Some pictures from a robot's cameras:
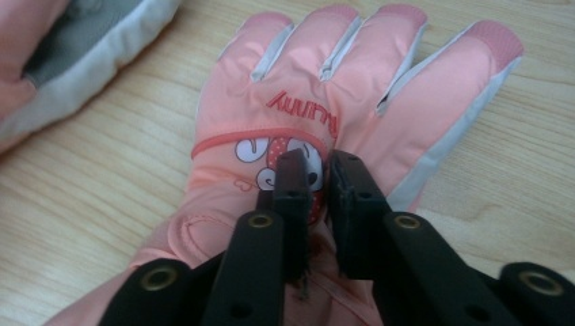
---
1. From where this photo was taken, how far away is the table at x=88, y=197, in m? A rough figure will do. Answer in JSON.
{"estimate_m": 0.13}
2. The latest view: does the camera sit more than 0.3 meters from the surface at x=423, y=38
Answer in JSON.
{"estimate": false}
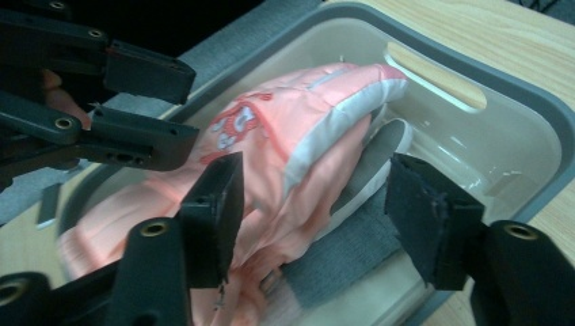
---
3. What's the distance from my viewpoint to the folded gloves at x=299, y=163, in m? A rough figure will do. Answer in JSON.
{"estimate_m": 0.15}
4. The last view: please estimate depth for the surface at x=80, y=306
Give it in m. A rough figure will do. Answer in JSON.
{"estimate_m": 0.06}
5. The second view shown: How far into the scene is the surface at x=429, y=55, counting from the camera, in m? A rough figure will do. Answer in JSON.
{"estimate_m": 0.19}
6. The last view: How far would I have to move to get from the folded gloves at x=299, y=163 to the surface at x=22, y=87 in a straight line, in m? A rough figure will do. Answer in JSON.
{"estimate_m": 0.13}
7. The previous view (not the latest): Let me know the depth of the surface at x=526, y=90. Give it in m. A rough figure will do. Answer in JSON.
{"estimate_m": 0.16}
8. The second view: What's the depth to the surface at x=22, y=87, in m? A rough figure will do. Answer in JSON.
{"estimate_m": 0.13}
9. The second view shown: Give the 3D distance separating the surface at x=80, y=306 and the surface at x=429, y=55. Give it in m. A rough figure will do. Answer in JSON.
{"estimate_m": 0.22}
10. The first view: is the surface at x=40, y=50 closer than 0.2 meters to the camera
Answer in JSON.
{"estimate": true}
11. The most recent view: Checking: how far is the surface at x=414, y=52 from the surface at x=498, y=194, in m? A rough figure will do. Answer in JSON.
{"estimate_m": 0.12}
